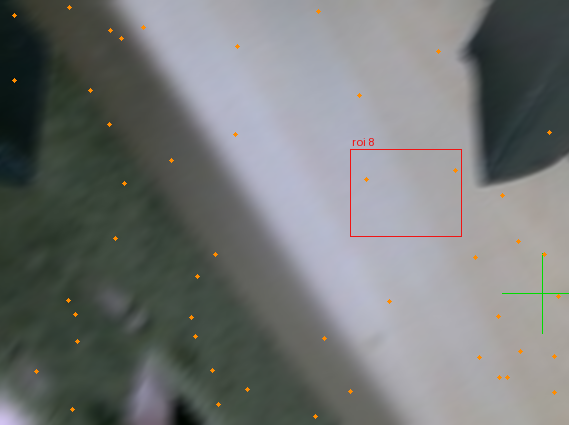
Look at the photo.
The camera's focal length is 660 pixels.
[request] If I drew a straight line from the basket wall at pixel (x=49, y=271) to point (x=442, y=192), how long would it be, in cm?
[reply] 14.8
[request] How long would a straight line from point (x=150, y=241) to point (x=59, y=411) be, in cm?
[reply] 8.1
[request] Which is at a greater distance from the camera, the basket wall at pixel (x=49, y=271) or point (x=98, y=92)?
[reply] point (x=98, y=92)
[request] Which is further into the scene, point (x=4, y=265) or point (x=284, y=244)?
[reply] point (x=284, y=244)
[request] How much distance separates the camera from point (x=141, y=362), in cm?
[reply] 17.0
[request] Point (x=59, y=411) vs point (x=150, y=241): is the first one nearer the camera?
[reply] yes
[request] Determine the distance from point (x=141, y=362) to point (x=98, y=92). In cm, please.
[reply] 9.8
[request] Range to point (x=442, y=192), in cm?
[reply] 24.7
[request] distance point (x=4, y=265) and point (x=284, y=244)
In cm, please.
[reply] 12.5
